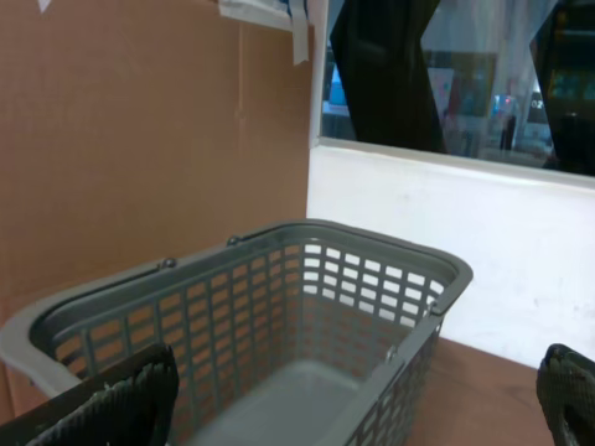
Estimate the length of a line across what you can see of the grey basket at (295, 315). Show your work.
Actual size ~ 35.9 cm
Opposite edges: (0, 333), (438, 333)
Size in pixels = 438 - 0 = 438 px
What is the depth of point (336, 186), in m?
0.91
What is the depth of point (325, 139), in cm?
94.1
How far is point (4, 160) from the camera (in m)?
0.42
